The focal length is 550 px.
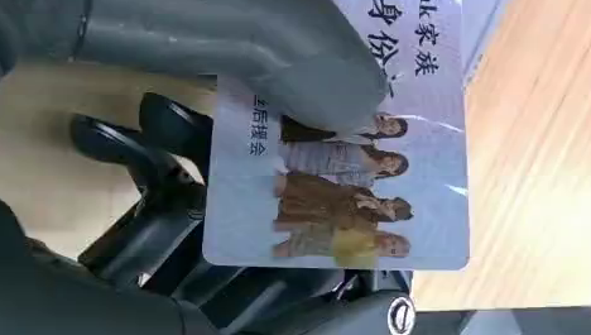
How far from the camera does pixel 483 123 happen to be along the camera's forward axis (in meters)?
0.209

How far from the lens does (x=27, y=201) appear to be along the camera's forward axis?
0.169 metres

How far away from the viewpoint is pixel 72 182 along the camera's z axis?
0.172 m

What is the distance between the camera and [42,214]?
17.3cm

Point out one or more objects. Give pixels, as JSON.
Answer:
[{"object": "card", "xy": [426, 116]}]

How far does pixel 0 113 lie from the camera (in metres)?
0.155

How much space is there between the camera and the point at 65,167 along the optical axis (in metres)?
0.169
